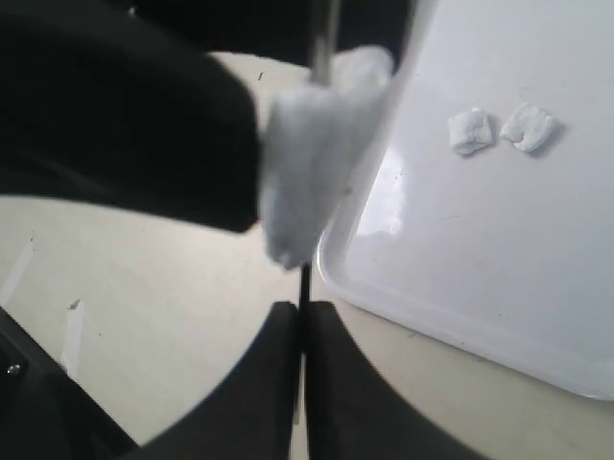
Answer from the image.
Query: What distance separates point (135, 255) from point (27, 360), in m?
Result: Around 0.132m, point to point.
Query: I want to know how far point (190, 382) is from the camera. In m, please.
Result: Approximately 0.348m.
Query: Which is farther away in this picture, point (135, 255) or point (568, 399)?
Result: point (135, 255)
